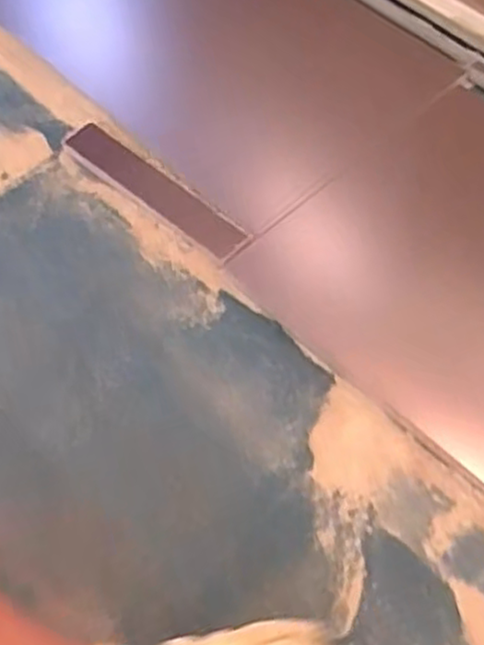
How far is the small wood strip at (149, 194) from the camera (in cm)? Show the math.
Opposite edges: (71, 132), (237, 250)
True size ≈ 21.6 cm
Apparent size = √((237 − 71)² + (250 − 132)²) = 204 px
Focal length ≈ 710 px
Distance from the camera = focal length × true size ÷ apparent size = 710 × 21.6 ÷ 204 = 75.2 cm
